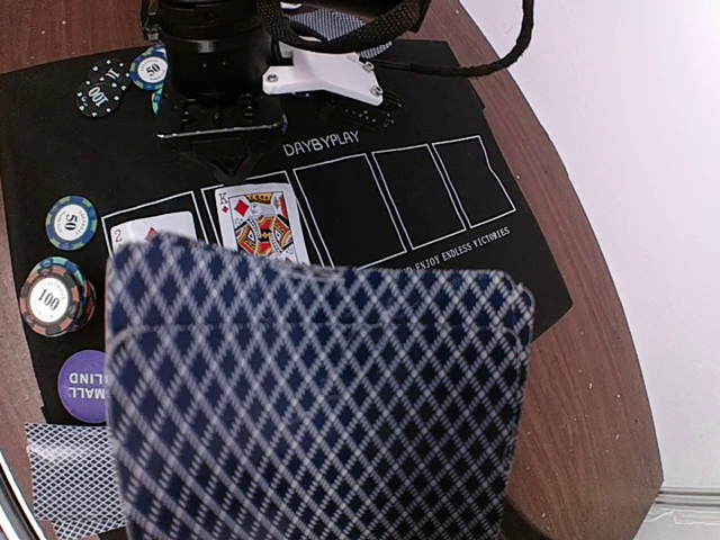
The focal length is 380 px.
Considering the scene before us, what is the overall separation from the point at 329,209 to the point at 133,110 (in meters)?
0.18

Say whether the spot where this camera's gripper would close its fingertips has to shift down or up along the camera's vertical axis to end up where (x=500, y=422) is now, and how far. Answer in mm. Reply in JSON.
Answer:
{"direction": "up", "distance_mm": 31}

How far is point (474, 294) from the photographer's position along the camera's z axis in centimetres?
5.2

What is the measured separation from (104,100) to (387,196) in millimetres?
254

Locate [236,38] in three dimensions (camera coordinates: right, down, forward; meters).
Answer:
(-0.058, -0.103, 0.144)

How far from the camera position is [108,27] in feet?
0.82

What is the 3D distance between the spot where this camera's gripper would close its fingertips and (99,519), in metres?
0.18

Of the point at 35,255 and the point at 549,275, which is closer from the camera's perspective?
the point at 35,255

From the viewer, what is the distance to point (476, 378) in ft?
0.17

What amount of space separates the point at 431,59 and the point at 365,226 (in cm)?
24.8

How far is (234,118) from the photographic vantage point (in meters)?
0.17

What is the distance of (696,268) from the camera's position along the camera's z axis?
0.39m

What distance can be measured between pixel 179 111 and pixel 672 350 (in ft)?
2.17

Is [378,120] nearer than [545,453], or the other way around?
[378,120]

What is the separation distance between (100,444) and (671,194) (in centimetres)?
64.2

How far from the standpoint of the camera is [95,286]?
0.21m

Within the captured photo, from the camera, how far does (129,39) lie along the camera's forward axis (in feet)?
0.84

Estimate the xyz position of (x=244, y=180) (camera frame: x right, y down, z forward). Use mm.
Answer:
(-90, -64, 270)

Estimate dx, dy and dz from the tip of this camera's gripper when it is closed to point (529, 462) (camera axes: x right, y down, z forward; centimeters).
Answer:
(16.7, 14.8, 24.2)

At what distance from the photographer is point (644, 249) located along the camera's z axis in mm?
452

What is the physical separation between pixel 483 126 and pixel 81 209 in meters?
0.41

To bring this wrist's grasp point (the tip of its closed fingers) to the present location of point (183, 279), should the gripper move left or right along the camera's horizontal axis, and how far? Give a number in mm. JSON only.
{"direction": "left", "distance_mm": 20}

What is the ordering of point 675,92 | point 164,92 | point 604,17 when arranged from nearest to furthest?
point 164,92
point 675,92
point 604,17

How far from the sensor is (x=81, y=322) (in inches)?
7.28

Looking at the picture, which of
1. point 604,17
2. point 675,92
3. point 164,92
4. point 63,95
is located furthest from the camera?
point 604,17

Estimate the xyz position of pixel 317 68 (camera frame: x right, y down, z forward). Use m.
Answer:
(-0.026, -0.108, 0.187)

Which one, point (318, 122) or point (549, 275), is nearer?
point (318, 122)
